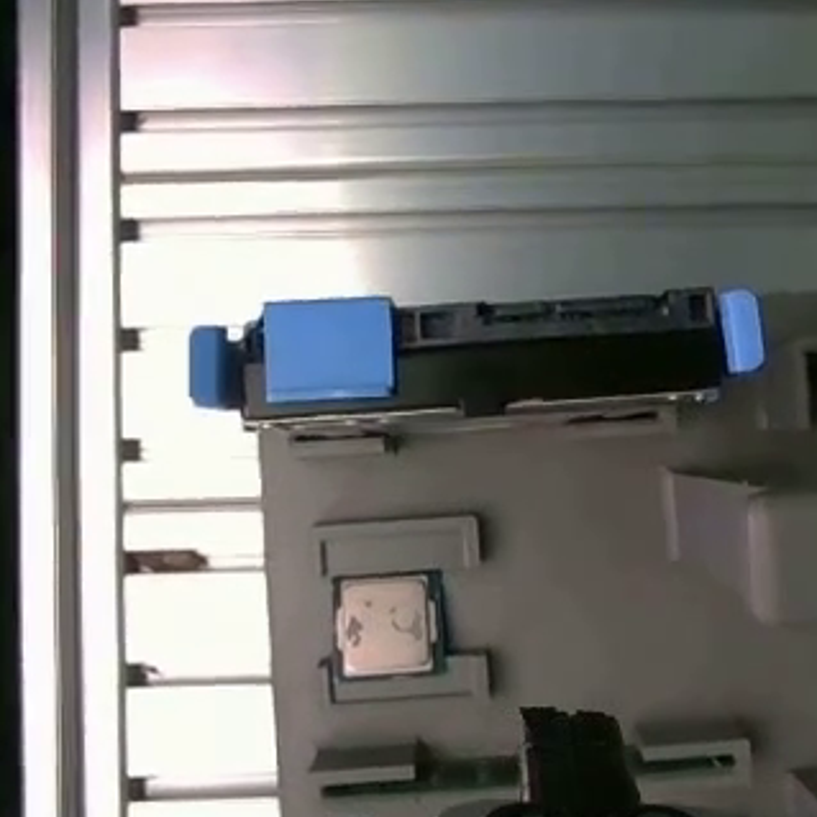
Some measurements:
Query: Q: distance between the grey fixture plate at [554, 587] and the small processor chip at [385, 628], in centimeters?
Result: About 6.0 centimeters.
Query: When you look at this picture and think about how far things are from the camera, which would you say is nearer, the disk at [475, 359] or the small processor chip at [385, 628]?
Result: The disk.
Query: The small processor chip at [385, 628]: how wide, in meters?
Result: About 0.037 meters.
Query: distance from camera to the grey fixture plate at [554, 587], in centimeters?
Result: About 35.3 centimeters.
